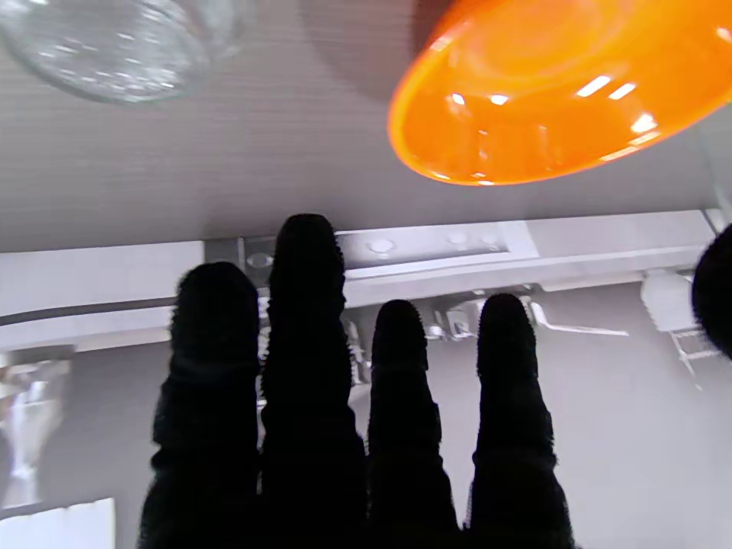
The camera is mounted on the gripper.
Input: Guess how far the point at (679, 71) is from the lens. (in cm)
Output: ~21.2 centimeters
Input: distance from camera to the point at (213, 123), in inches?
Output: ~10.4 inches
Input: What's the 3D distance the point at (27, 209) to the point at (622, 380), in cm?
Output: ~63.8 centimeters
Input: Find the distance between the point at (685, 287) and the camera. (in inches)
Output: ~22.1 inches
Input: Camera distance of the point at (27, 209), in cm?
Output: ~34.0 centimeters
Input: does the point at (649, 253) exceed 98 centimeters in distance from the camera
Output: No
